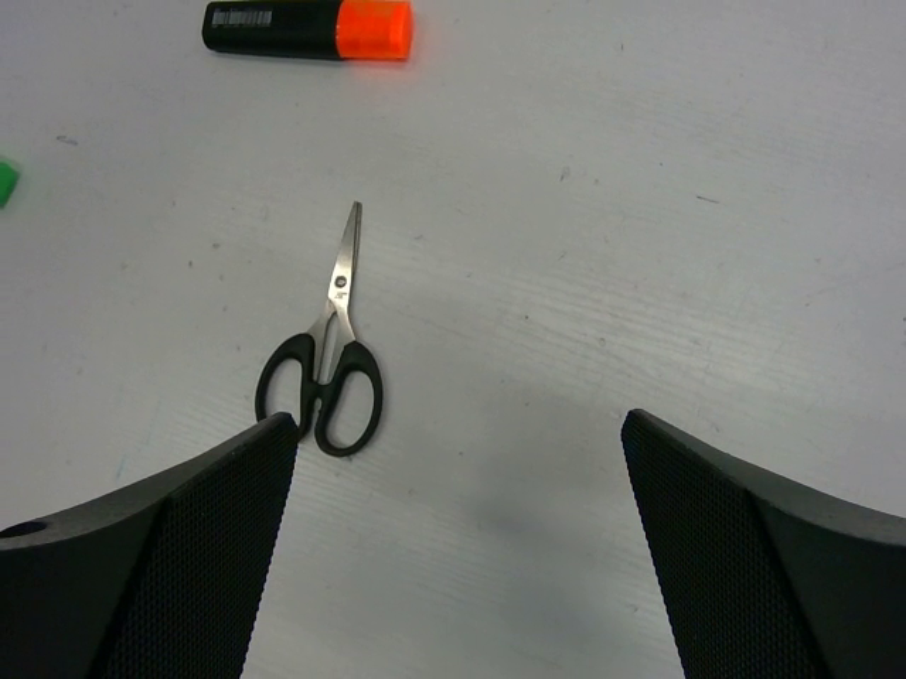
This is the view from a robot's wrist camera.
Along the approach axis only, how far from the fingertips to the orange-capped highlighter? Roughly is fine. Spell it out. -> twenty centimetres
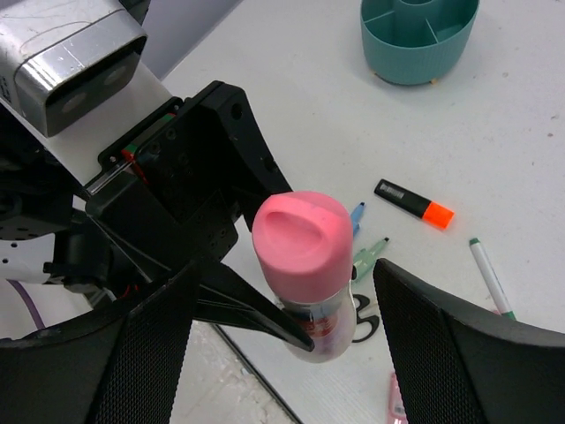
Along the approach axis only, how far from the fingertips to the blue marker seen at 357,209? Roughly is fine. Spell it out. -> twenty-three centimetres
